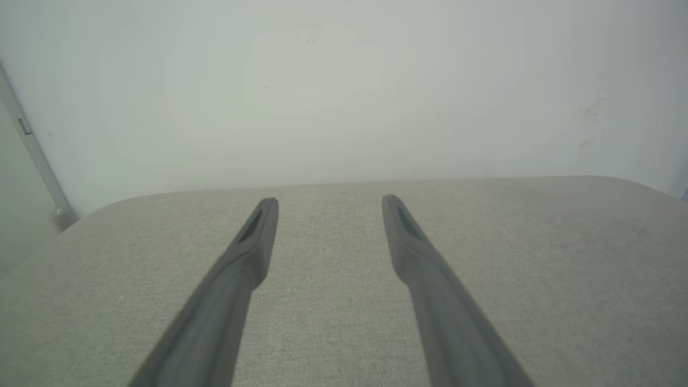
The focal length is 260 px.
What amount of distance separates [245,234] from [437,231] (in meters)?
0.309

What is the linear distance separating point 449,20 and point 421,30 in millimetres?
65

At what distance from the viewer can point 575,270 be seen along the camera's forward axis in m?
0.283

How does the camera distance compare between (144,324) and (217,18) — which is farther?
(217,18)

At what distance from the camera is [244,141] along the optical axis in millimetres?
636

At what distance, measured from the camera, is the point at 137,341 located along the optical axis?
21.5 cm

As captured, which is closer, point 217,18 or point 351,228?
point 351,228

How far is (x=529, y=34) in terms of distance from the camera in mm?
590

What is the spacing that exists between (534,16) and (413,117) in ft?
1.132

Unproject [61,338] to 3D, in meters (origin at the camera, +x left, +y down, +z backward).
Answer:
(0.251, 0.139, -0.215)

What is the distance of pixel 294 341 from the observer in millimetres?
217

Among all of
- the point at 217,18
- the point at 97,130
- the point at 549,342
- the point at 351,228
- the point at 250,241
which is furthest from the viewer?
the point at 97,130

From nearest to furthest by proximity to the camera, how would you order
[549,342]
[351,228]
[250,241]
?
[250,241]
[549,342]
[351,228]

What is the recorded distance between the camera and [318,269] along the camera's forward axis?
0.941ft

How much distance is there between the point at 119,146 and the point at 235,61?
358mm

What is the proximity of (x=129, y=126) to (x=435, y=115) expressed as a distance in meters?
0.725

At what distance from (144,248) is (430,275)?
37.8 centimetres

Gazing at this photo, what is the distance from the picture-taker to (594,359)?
20.3cm

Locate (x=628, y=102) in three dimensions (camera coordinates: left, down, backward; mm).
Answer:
(-781, -221, -681)

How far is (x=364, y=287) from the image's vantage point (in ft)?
0.867

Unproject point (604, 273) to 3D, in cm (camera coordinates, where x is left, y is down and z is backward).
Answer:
(-28.9, 10.0, -27.8)

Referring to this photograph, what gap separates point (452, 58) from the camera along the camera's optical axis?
0.596 meters

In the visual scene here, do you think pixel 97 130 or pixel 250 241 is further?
pixel 97 130
